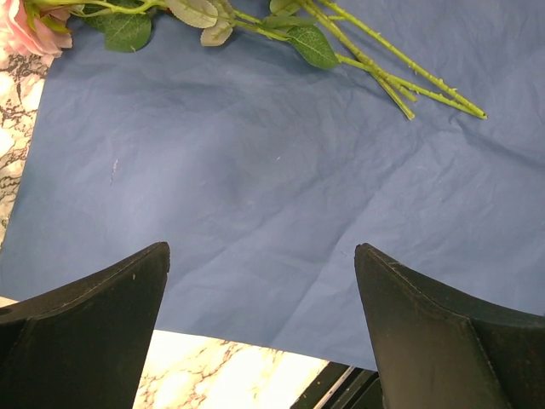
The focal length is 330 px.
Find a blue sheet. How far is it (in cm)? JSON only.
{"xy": [237, 153], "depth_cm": 30.0}
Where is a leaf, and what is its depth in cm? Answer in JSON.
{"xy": [307, 38], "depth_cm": 27.5}
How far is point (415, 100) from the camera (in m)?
0.330
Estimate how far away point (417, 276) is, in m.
0.102
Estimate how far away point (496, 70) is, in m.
0.345
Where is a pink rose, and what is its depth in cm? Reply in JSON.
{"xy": [21, 40], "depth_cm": 21.5}
